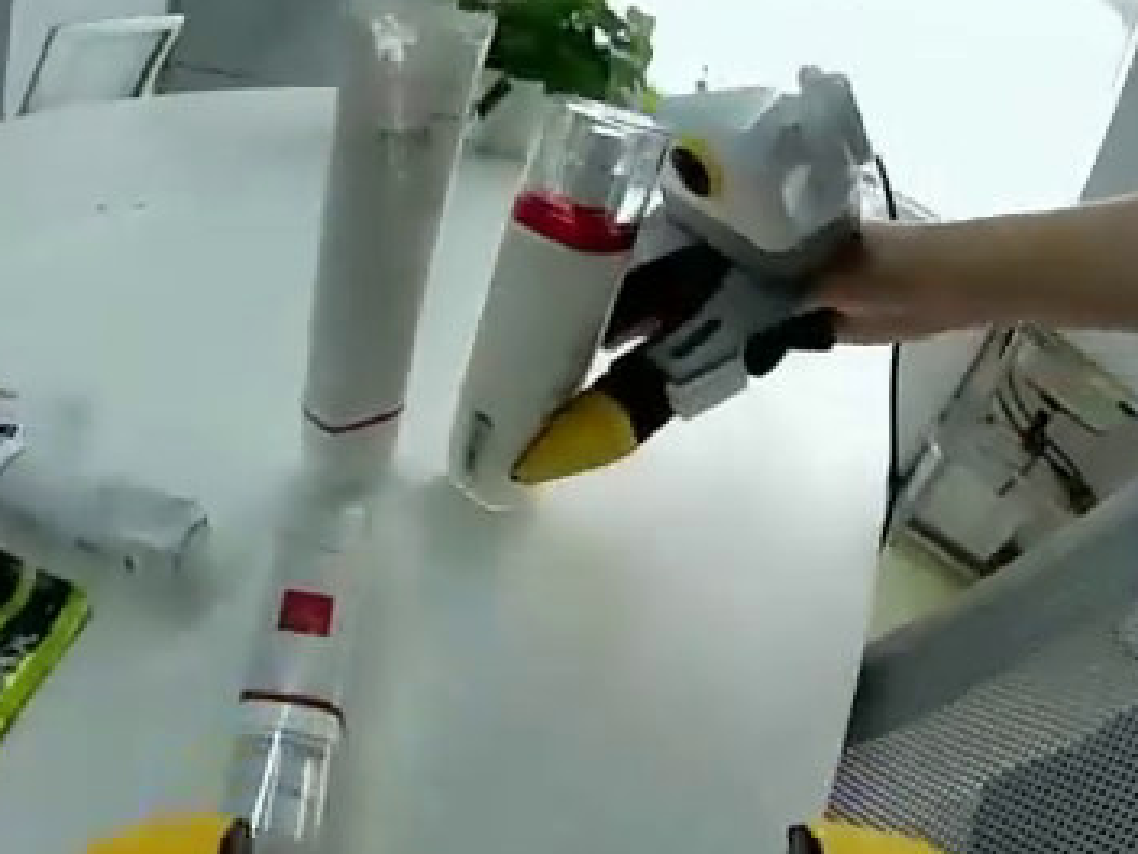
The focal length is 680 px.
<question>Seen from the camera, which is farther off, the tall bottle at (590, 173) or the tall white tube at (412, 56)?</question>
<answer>the tall bottle</answer>
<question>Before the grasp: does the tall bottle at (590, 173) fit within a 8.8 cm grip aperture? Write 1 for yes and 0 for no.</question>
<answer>1</answer>
